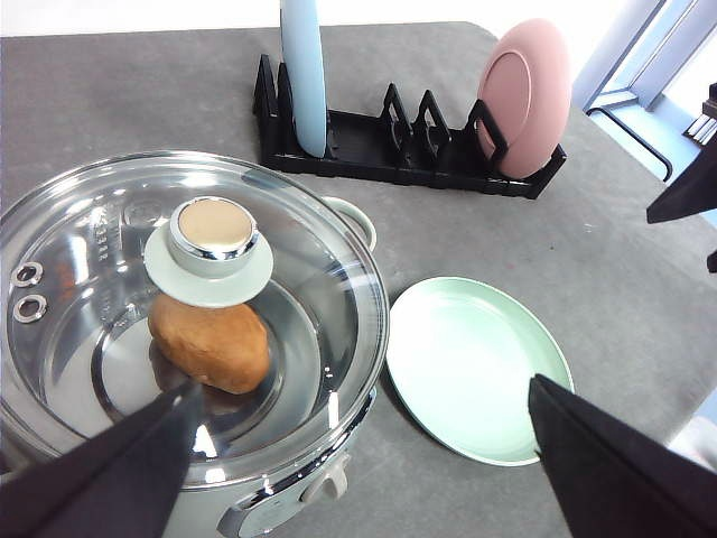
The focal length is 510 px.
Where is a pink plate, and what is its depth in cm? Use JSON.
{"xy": [522, 96], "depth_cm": 65.0}
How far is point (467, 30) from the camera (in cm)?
109.8
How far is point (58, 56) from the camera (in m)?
0.625
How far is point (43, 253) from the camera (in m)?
0.317
